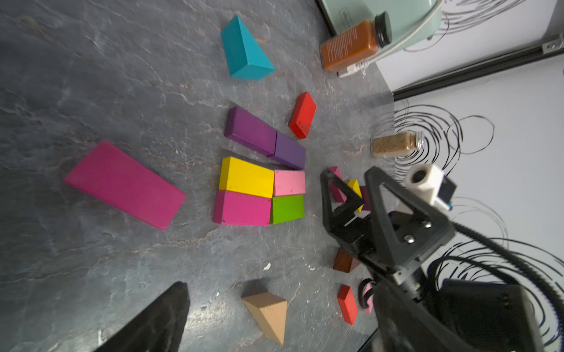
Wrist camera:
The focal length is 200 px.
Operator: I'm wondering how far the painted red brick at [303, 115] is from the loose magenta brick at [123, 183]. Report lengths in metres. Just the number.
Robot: 0.220
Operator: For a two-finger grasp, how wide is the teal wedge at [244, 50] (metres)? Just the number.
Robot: 0.035
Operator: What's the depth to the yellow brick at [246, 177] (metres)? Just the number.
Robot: 0.197
